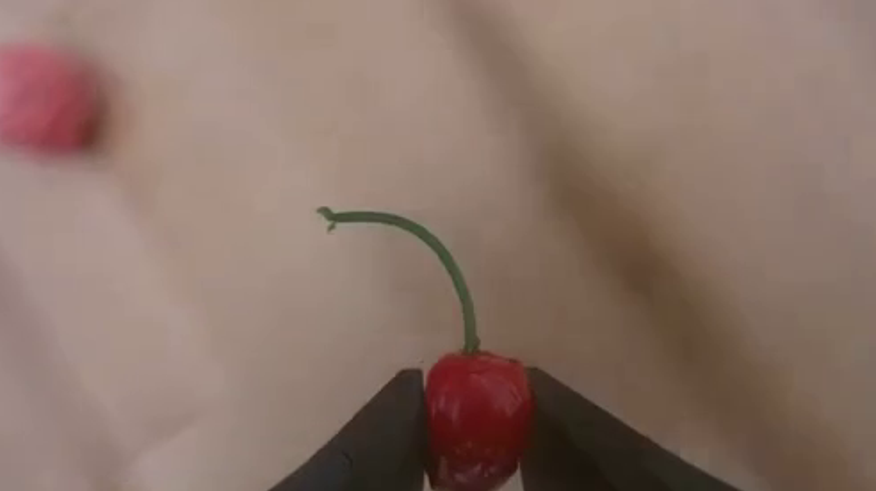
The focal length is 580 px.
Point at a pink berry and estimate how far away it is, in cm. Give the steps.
Pixel: (29, 89)
Endpoints: (20, 146), (43, 45)
Span in the image = sqrt((43 - 20)^2 + (146 - 45)^2) = 104 px
Real span: about 2.4 cm
Depth = focal length * real span / span in the image = 580 * 2.4 / 104 = 13.4 cm
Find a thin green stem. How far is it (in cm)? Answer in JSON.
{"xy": [349, 216], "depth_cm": 12.3}
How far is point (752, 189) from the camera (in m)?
0.101
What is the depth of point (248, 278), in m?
0.132
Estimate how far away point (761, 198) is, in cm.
10.1
